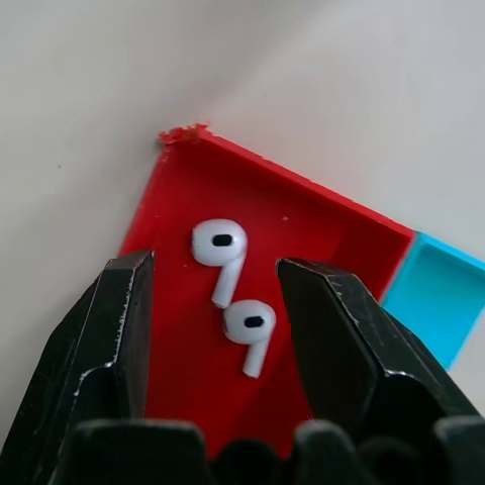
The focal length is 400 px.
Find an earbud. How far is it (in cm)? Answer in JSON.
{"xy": [219, 241], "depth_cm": 12.3}
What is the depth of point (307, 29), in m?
0.12
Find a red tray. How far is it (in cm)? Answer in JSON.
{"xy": [206, 179], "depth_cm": 12.3}
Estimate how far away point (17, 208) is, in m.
0.12
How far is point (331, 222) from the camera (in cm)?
13.1
